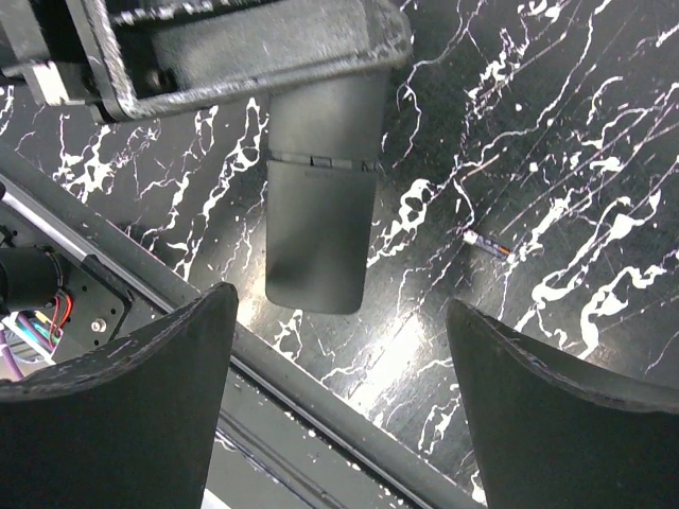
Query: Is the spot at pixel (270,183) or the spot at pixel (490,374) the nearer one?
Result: Between the spot at pixel (270,183) and the spot at pixel (490,374), the one more in the foreground is the spot at pixel (490,374).
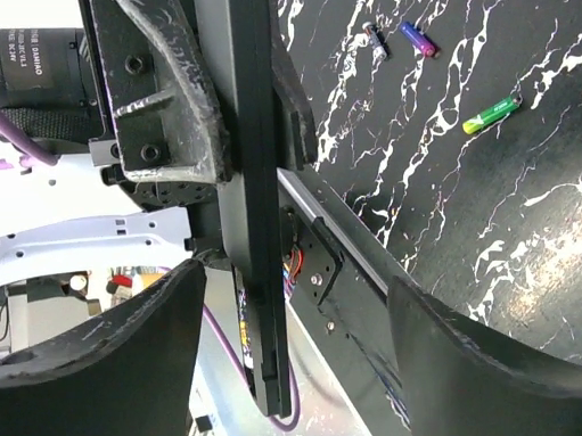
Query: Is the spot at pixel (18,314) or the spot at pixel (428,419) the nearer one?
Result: Between the spot at pixel (18,314) and the spot at pixel (428,419), the one more in the foreground is the spot at pixel (428,419).
